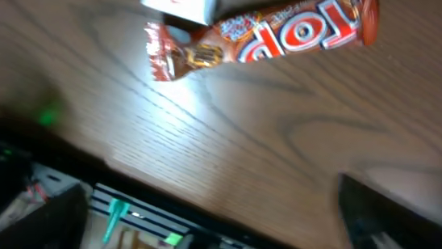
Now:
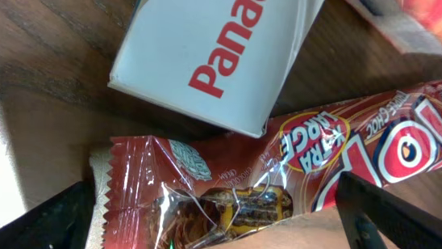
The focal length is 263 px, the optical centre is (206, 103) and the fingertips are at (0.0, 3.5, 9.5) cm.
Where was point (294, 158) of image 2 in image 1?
[226, 33]
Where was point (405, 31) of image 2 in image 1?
out of view
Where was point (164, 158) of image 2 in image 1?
[165, 34]
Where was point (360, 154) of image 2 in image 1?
[267, 32]
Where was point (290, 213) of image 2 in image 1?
[222, 59]
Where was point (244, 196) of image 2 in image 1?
[197, 49]
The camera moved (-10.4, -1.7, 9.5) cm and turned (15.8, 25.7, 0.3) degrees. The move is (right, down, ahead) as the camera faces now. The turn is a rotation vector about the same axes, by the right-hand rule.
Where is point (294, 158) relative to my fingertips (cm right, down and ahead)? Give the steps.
Match in image 1: (226, 33)
Lens distortion: small
Without the rotation = (226, 33) rotated by (-15.8, -25.7, -0.3) degrees = (104, 106)
Parallax in x = 104 - 294 = -190 px
Pixels from centre = 104 - 206 = -102 px
Depth = (focal length × move right - pixels from centre × move ahead) / parallax = (263 × (-10.4) - (-102) × 9.5) / (-190) = (-2735.2 - (-969)) / (-190) = -1766.2 / (-190) = 9.3 cm
Right of the camera = (x - centre x) × depth / focal length = (294 - 206) × 9.3 / 263 = 3.1 cm
Down from the camera = (y - centre y) × depth / focal length = (158 - 103) × 9.3 / 263 = 1.9 cm
From the fingertips = (right, down, depth) - fingertips = (3.1, 1.9, 9.3) - (0.0, 3.5, 9.5) = (3.1, -1.6, -0.2) cm
Between the fingers? maybe
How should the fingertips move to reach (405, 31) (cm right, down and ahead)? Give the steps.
Match in image 1: out of view, so can't triangulate
Estimated depth ≈ 10.3 cm
Right of the camera = (x - centre x) × depth / focal length = (405 - 206) × 10.3 / 263 = 7.8 cm
Down from the camera = (y - centre y) × depth / focal length = (31 - 103) × 10.3 / 263 = -2.8 cm
From the fingertips = (right, down, depth) - fingertips = (7.8, -2.8, 10.3) - (0.0, 3.5, 9.5) = (7.8, -6.3, 0.8) cm
Between the fingers? no
